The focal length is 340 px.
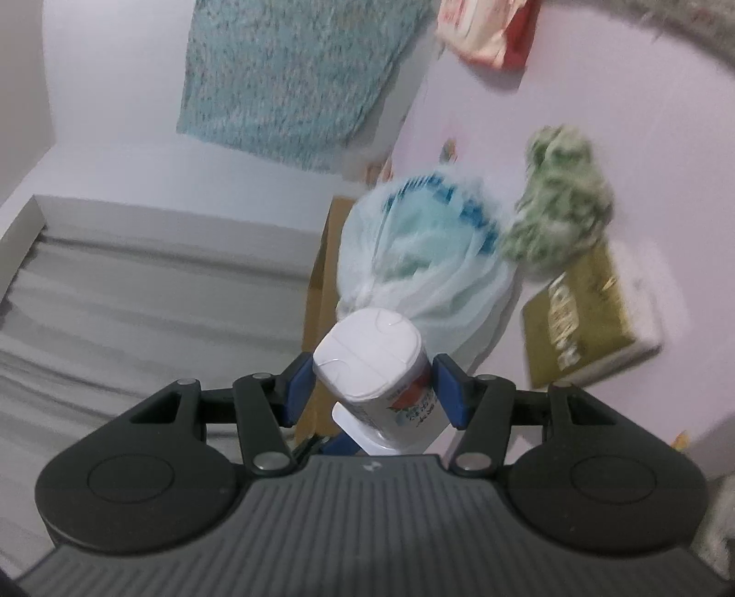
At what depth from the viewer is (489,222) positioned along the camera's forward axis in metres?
0.253

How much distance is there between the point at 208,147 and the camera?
1865 millimetres

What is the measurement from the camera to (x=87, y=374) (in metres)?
1.236

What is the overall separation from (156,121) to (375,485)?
7.892 feet

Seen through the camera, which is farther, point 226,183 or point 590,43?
point 226,183

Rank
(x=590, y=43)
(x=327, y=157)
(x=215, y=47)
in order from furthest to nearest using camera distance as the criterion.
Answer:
1. (x=327, y=157)
2. (x=215, y=47)
3. (x=590, y=43)

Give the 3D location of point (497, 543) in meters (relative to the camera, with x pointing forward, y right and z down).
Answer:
(0.037, 0.018, 0.039)

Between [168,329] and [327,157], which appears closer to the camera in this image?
[168,329]

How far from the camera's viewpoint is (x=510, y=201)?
256 millimetres

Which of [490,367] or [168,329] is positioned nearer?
[490,367]

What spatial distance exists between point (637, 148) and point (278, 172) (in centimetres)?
201.8

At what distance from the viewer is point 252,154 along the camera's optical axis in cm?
196.2

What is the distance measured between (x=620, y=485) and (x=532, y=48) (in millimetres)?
311

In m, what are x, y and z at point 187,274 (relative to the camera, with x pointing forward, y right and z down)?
(1.689, -1.016, -0.035)

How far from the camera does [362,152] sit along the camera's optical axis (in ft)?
6.620

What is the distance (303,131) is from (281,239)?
679 mm

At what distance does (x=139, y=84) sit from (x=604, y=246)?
7.796 ft

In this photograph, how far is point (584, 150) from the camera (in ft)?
0.541

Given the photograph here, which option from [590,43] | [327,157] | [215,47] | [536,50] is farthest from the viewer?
[327,157]

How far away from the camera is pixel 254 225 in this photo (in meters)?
1.745

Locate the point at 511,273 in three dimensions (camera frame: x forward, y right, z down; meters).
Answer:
(0.238, 0.102, -0.005)

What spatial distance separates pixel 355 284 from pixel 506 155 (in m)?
0.182

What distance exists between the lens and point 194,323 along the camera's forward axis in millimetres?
1565
